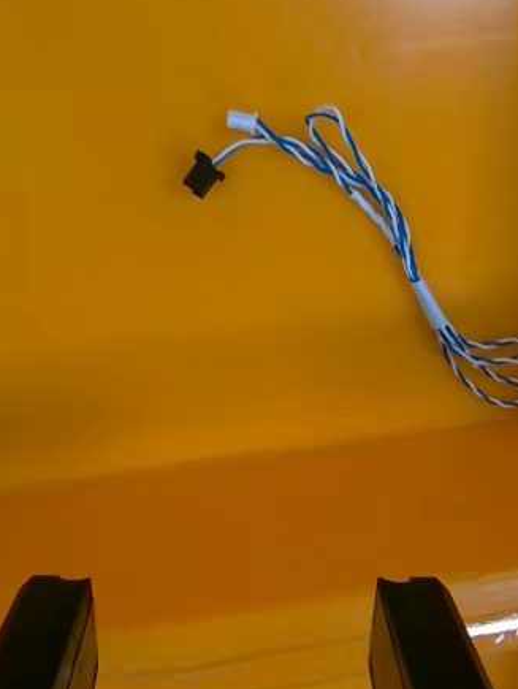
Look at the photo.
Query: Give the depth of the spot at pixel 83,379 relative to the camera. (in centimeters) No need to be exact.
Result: about 21 centimeters
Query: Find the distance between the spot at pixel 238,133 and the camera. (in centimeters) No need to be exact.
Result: about 18 centimeters
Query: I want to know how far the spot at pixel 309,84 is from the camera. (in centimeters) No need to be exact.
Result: about 18 centimeters
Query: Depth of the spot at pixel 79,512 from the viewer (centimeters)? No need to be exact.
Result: about 22 centimeters
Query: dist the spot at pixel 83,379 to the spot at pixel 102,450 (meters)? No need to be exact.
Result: about 0.03 meters
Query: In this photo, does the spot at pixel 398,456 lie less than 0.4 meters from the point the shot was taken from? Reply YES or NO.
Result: YES
